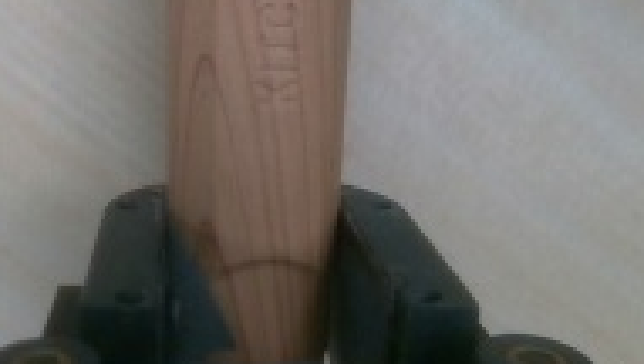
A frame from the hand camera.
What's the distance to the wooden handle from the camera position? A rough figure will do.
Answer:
About 3 inches.
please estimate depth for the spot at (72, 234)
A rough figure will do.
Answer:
About 5 inches.
